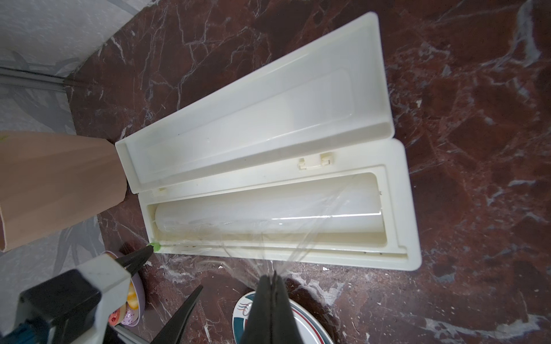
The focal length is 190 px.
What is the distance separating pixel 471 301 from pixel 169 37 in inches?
19.75

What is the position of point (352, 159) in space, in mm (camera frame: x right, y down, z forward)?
(60, -9, 140)

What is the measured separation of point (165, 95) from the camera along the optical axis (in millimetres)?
344

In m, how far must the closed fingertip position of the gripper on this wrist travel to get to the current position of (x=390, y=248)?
0.102

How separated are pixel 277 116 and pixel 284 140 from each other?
20 mm

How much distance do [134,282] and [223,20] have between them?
21.61 inches

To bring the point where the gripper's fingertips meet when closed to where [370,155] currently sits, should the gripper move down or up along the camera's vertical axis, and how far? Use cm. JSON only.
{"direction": "up", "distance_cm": 6.2}

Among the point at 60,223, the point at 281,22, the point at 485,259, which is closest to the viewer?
the point at 485,259

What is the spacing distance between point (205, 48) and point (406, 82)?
0.862 ft

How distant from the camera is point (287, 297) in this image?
7.6 cm

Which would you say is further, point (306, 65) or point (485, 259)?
point (485, 259)

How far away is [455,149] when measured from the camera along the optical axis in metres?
0.176

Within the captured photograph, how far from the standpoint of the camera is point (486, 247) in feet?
0.583

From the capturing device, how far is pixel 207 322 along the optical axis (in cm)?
39.6

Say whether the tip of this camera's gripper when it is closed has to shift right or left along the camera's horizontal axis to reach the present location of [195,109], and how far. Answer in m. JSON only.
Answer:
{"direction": "left", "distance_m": 0.077}

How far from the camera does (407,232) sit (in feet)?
0.443

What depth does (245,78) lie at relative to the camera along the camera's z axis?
0.161 m

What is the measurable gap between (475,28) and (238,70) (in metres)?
0.238

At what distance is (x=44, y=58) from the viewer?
0.445 m

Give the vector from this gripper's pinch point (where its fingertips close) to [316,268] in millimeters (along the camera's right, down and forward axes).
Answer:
(63, 70, 166)

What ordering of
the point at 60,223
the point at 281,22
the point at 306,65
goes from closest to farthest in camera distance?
1. the point at 306,65
2. the point at 281,22
3. the point at 60,223

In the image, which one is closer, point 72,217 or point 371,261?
point 371,261

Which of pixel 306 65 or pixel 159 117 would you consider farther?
pixel 159 117

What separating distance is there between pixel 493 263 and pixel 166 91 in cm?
46.9

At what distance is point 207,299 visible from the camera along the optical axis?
1.259 ft

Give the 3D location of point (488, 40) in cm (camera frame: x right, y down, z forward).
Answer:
(17.7, -10.0, 15.6)

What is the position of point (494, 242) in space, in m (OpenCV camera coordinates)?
(0.204, 0.059, 0.175)
